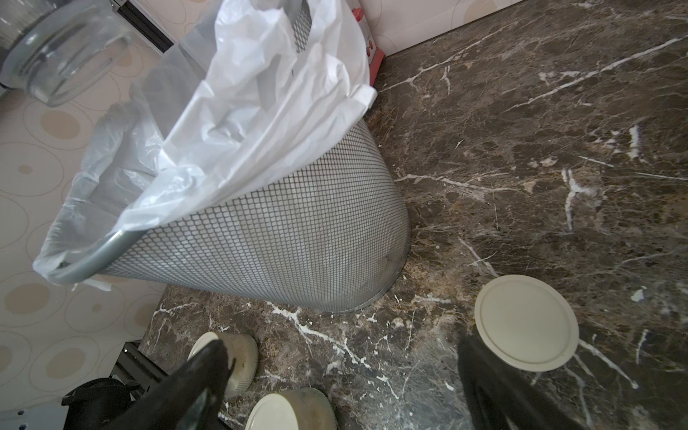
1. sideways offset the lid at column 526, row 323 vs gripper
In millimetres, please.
Right by 171 millimetres
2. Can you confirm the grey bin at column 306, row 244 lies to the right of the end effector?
No
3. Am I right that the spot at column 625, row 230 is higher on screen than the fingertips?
Yes
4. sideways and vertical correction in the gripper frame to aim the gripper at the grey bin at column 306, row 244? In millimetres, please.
Left by 31 millimetres; down by 21 millimetres
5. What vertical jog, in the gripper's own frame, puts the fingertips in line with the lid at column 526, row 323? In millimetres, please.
Down by 99 millimetres
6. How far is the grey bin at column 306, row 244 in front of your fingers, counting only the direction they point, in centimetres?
About 10.3 centimetres
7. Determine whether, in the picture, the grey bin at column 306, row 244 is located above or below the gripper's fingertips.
Above
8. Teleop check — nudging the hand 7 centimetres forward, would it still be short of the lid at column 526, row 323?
Yes
